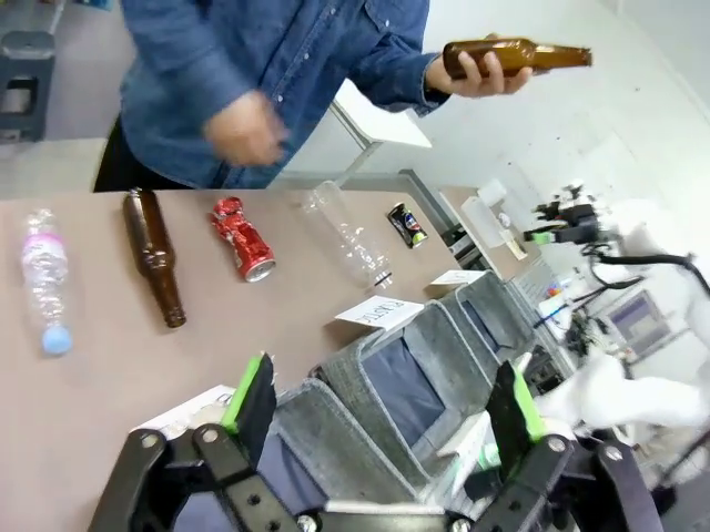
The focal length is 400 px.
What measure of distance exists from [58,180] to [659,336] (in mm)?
3757

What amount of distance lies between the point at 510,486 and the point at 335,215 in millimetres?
804

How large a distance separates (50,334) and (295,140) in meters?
0.541

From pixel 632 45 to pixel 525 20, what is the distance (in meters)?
1.001

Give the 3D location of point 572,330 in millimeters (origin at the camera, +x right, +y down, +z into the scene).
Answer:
(1287, 348, 2125)

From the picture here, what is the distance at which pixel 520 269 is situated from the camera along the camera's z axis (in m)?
2.152

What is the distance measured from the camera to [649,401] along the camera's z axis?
68.6cm

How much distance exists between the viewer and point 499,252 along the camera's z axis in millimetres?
2084

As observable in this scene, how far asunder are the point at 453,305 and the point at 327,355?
11.89 inches

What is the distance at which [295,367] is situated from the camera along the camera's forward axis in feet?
1.838

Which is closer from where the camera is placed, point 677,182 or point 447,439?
point 447,439

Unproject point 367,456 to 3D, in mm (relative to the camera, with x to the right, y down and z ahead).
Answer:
(15, 216, 438)

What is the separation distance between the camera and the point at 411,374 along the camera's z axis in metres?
0.714

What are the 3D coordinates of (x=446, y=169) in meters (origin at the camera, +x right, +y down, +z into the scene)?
(0.892, -1.003, 3.772)

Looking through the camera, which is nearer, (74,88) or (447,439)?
(447,439)

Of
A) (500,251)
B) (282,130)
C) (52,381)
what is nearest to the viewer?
(52,381)

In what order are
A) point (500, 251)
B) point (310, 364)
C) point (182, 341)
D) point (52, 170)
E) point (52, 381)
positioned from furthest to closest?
point (500, 251) > point (52, 170) > point (310, 364) > point (182, 341) > point (52, 381)

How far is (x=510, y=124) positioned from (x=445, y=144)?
68.1 centimetres

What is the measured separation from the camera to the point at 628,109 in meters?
2.620

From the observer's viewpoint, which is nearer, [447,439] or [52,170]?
[447,439]

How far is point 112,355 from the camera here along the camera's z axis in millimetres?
390

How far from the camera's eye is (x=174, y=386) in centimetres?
42.4

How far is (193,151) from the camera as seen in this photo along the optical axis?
0.646 metres
